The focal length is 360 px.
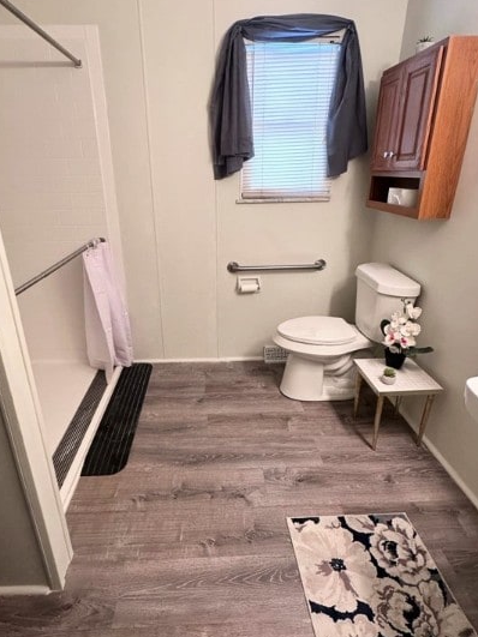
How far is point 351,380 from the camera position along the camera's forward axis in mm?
2199

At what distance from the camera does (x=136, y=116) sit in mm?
2075

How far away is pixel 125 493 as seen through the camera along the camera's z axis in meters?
1.53

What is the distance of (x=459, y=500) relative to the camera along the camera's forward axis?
1567 millimetres

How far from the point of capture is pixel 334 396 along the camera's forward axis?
2.19 metres

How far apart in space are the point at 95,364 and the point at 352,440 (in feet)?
5.48

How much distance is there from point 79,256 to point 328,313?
174cm

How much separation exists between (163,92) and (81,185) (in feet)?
2.44

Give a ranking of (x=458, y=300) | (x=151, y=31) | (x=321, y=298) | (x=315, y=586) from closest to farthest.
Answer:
(x=315, y=586) → (x=458, y=300) → (x=151, y=31) → (x=321, y=298)

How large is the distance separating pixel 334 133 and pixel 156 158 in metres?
1.06

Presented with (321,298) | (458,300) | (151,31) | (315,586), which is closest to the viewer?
(315,586)

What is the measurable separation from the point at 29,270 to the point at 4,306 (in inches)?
66.5

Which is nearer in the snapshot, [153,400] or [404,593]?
[404,593]

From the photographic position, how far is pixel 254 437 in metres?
1.88

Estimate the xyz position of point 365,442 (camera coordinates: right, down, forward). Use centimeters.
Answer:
(64, 63, 187)

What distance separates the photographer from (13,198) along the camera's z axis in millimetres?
2193

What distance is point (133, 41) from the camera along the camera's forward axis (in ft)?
6.39

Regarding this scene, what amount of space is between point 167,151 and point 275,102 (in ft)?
2.29

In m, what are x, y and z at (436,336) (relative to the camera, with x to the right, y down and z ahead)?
(0.95, 0.09, 1.79)

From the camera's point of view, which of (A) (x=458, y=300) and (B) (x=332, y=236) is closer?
(A) (x=458, y=300)

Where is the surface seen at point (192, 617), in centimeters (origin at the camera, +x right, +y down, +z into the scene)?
(-15, 94, 112)

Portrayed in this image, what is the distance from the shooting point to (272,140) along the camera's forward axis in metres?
2.17

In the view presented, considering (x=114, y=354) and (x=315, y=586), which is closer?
(x=315, y=586)
